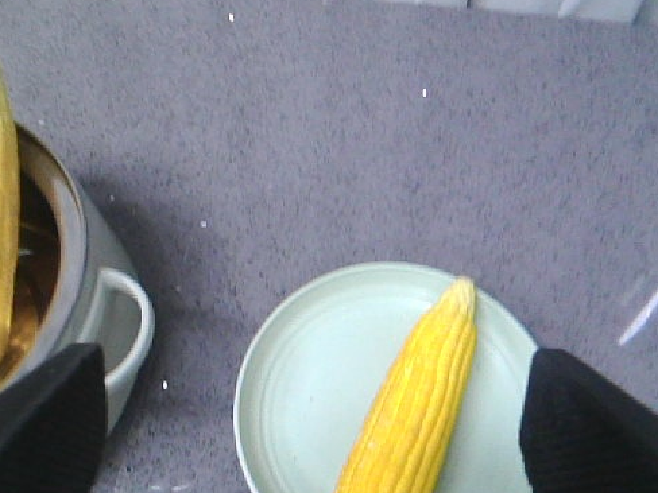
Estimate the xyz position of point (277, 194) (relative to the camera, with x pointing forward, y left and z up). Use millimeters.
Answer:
(522, 40, 41)

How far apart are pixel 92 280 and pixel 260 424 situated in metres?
0.143

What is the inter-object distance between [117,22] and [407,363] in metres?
0.433

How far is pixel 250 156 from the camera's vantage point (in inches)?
21.33

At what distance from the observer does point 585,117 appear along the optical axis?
561 millimetres

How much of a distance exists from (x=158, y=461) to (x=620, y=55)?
50.5cm

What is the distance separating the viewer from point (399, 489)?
1.197 ft

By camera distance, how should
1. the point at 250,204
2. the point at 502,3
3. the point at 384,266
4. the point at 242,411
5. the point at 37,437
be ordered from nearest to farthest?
1. the point at 37,437
2. the point at 242,411
3. the point at 384,266
4. the point at 250,204
5. the point at 502,3

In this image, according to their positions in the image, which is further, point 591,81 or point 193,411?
point 591,81

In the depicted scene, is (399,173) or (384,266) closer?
(384,266)

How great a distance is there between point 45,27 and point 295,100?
0.829 ft

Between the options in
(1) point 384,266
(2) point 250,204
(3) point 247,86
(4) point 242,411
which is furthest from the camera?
(3) point 247,86

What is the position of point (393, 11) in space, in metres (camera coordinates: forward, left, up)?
(0.631, -0.061, 0.223)

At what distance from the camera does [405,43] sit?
1.994 feet

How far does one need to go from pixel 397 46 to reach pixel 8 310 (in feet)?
1.302

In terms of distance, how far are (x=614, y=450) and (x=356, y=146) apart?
46.8cm

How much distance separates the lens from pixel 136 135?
553mm

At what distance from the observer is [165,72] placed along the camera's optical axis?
0.591 m

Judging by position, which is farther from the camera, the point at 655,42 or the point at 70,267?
the point at 655,42

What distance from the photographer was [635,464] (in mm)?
87

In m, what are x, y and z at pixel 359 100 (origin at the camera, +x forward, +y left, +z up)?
(0.573, -0.027, 0.126)

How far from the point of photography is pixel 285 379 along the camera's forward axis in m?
0.434

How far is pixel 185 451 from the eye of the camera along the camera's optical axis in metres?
0.423
